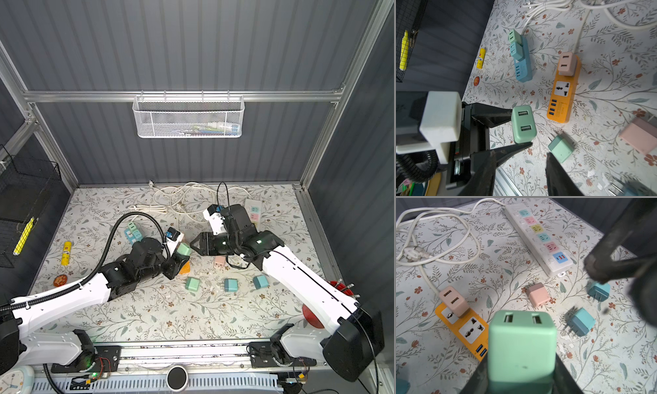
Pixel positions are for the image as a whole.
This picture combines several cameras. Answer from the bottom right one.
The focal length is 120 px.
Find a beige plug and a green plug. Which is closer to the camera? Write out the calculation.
Beige plug: at (453, 300), depth ≈ 19.6 cm
Green plug: at (521, 343), depth ≈ 6.6 cm
Depths: 6.6 < 19.6
Closer to the camera: green plug
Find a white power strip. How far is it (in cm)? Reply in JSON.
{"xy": [538, 235], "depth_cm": 37.2}
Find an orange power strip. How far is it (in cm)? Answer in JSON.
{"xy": [467, 328], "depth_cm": 21.9}
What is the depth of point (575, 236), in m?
0.443
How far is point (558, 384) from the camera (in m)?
0.066
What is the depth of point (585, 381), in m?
0.228
